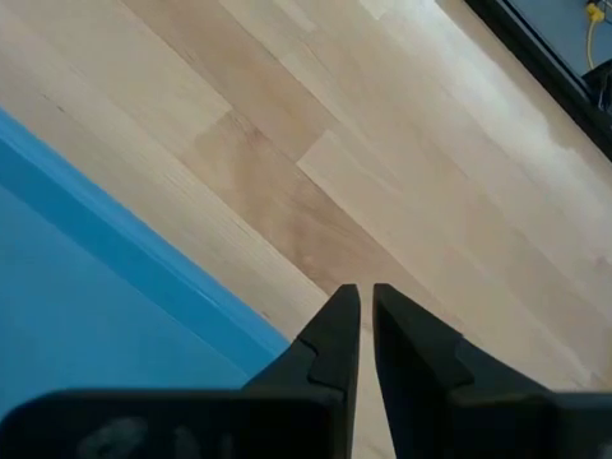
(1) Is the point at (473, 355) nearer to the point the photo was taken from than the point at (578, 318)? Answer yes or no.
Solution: yes
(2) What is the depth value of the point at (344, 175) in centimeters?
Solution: 25.9 cm
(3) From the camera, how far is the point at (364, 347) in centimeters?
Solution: 23.1 cm
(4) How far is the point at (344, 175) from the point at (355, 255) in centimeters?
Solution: 5.2 cm
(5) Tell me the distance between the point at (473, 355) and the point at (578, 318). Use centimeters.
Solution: 30.1 cm
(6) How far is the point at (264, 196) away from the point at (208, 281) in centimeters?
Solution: 6.4 cm
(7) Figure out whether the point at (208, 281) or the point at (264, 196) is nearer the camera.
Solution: the point at (208, 281)
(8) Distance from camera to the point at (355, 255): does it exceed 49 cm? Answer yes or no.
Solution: no
